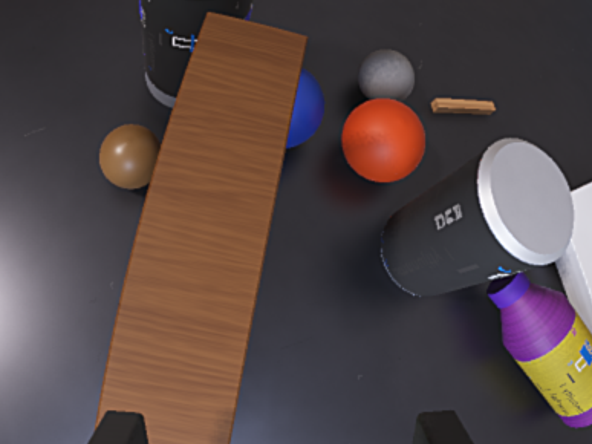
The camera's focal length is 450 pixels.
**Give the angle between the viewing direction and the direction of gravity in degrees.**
21

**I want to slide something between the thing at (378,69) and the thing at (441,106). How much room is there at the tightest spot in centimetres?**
3.0

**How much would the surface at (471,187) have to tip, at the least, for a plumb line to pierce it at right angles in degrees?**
88

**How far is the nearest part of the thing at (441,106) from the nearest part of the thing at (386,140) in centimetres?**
5.4

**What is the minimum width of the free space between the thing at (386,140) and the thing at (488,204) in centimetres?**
1.6

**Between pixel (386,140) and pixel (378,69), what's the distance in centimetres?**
6.7

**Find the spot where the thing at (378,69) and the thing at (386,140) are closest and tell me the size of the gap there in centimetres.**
1.0

